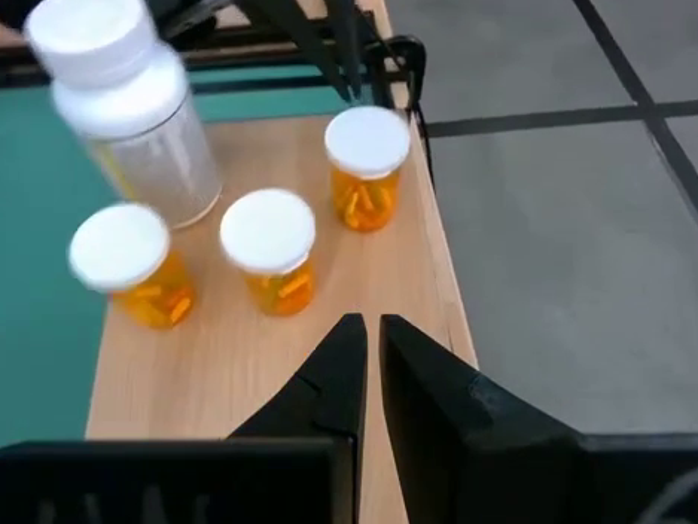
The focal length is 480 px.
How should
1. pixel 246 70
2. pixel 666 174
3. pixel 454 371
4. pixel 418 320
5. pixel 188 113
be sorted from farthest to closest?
pixel 666 174 → pixel 246 70 → pixel 418 320 → pixel 188 113 → pixel 454 371

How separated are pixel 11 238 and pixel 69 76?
1.128 ft

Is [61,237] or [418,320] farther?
[61,237]

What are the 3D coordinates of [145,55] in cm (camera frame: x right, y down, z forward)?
(-9.6, -9.7, 22.3)

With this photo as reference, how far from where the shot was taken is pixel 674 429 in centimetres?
121.5

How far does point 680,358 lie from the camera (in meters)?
1.305

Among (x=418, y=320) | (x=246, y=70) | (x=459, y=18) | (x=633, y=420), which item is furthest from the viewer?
(x=459, y=18)

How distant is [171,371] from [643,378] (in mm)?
1354

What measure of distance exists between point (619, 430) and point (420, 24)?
1.652 metres

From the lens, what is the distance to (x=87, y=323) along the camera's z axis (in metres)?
0.433

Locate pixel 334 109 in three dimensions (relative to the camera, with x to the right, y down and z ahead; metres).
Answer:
(-0.018, -0.178, 0.564)

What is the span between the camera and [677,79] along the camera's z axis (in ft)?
6.055

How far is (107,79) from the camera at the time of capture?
218 millimetres

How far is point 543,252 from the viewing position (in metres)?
1.459

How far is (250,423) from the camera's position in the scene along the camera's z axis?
6.0 cm

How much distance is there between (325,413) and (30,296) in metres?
0.483

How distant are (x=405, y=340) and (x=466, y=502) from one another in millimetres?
35

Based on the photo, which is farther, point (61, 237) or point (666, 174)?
point (666, 174)

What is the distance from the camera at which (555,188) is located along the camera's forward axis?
62.25 inches

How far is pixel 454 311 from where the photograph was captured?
29.7 centimetres

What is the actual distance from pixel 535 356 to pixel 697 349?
0.442 m

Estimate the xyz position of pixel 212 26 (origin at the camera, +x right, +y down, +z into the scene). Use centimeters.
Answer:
(-8.7, -15.0, 30.3)
